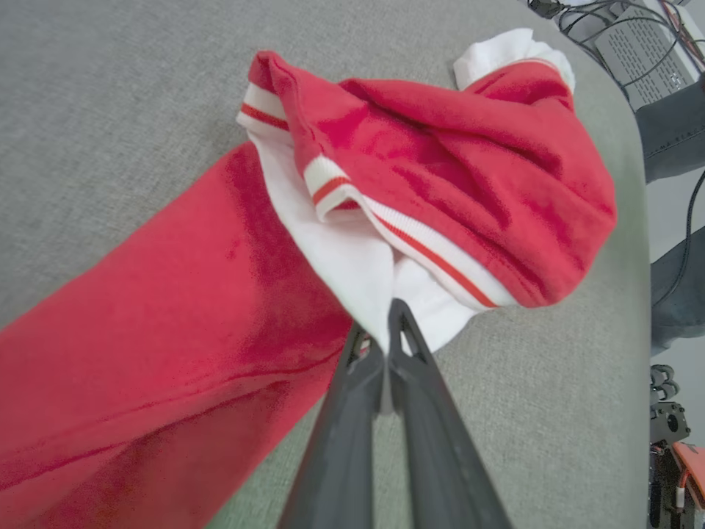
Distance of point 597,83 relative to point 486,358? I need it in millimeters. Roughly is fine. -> 330mm
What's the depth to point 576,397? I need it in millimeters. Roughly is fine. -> 189mm
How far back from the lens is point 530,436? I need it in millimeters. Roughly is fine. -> 172mm
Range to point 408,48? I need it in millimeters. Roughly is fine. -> 222mm
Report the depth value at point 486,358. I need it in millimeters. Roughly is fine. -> 173mm
